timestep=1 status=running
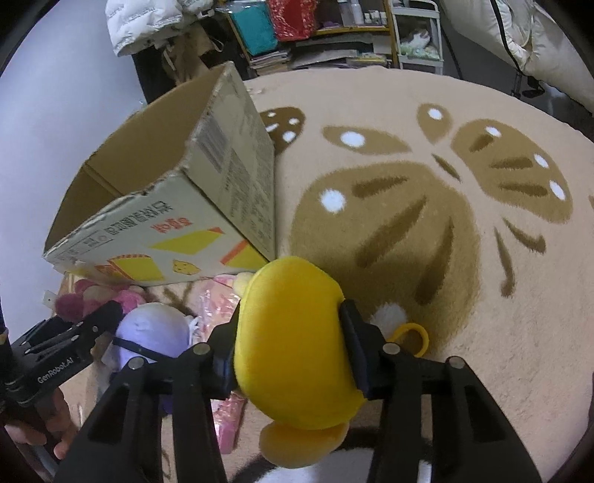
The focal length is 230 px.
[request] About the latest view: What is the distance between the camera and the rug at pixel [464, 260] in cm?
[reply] About 13.1 centimetres.
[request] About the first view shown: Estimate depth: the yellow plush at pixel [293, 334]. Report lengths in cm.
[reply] About 8.3 centimetres.
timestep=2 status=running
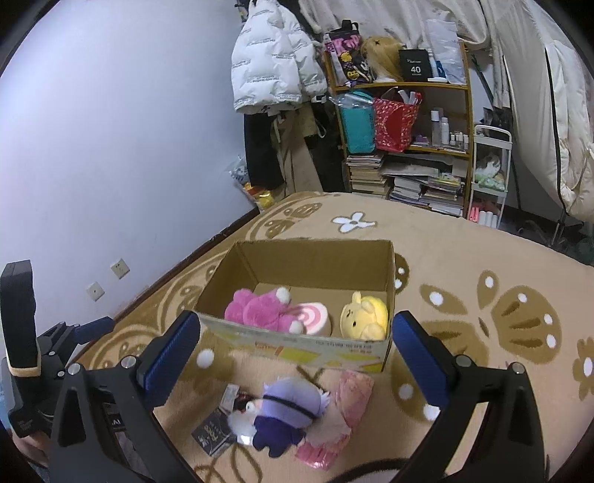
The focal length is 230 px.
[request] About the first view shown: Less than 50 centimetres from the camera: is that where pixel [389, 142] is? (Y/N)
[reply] Y.
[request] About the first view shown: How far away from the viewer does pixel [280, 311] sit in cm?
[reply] About 8.8 centimetres.
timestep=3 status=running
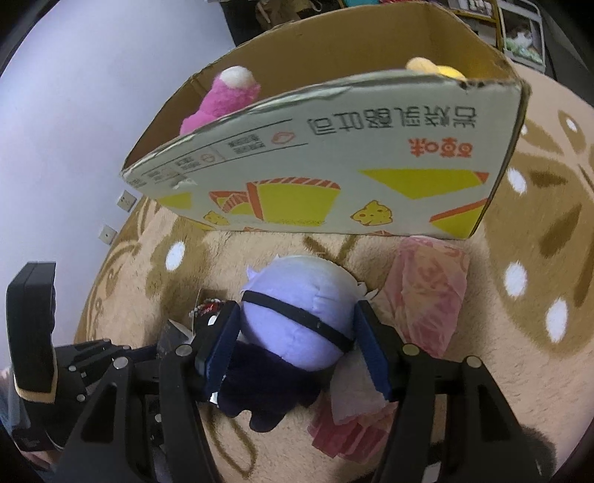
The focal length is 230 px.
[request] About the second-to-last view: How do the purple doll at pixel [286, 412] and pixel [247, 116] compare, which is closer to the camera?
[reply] The purple doll at pixel [286, 412].
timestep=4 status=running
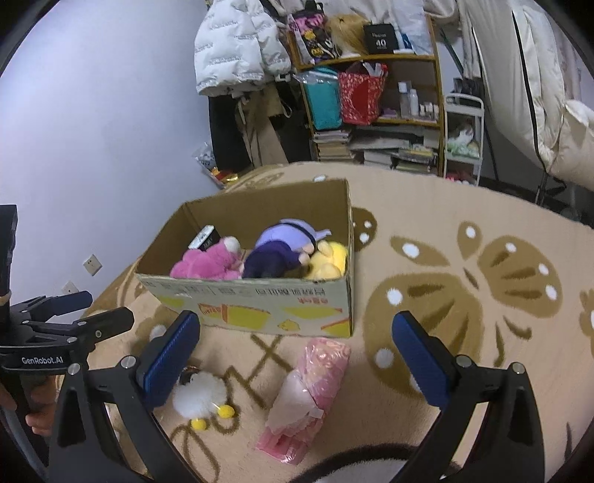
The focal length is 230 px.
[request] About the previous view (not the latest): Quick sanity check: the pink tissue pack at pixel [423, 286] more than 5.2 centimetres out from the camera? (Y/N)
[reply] Y.
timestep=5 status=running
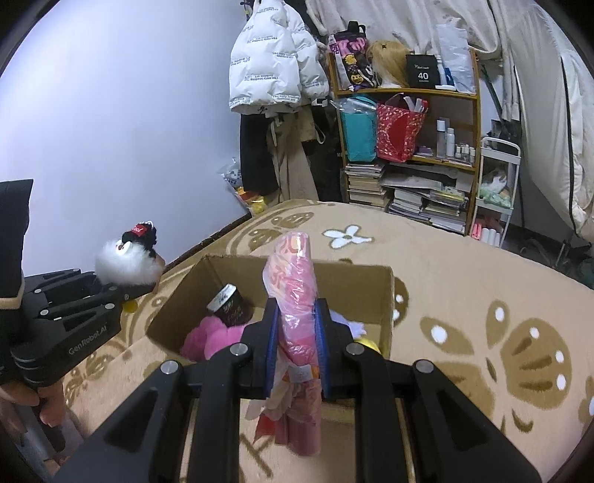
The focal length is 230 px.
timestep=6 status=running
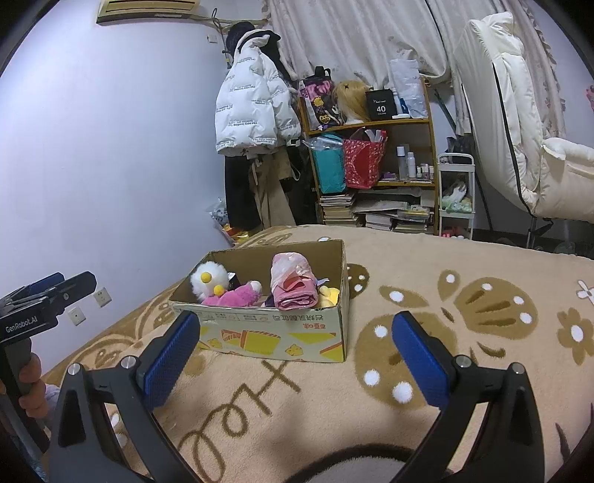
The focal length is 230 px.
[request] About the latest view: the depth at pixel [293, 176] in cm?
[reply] About 135.3 centimetres.
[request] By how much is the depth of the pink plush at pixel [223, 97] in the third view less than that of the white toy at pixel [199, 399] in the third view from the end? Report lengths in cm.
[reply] 7.1 centimetres.
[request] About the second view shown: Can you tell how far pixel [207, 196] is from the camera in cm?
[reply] About 125.2 centimetres.
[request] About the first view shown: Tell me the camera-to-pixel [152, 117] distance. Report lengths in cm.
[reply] About 17.0 centimetres.
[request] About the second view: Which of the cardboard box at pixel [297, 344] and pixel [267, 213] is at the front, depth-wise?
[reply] The cardboard box at pixel [297, 344].
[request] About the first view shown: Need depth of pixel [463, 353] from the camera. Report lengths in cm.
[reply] About 10.3 centimetres.
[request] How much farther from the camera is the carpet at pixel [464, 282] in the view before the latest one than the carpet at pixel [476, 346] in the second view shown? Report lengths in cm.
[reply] 8.0 centimetres.
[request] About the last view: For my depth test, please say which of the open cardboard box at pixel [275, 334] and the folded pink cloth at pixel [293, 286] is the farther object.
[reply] The open cardboard box.
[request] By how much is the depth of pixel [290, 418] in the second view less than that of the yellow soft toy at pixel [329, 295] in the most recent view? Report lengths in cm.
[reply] 8.0 centimetres.
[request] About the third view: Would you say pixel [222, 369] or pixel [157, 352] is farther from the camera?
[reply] Pixel [157, 352].
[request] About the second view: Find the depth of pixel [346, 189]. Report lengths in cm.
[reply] About 131.8 centimetres.
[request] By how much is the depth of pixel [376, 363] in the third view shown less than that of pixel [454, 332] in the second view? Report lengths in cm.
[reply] 18.5 centimetres.
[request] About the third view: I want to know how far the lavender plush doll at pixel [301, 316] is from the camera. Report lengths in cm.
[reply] About 9.7 centimetres.
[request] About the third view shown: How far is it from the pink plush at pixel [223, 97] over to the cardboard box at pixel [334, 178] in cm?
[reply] About 7.6 centimetres.
